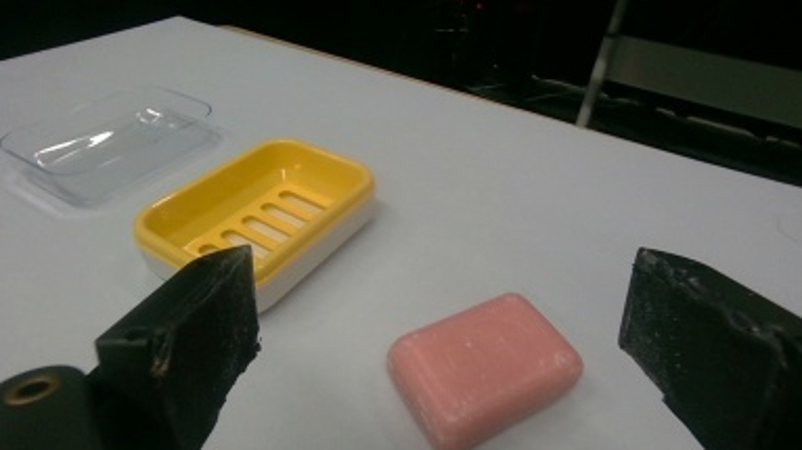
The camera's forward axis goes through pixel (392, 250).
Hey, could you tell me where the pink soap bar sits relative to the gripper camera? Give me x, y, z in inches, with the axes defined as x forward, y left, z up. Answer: (7.7, -1.6, -2.0)
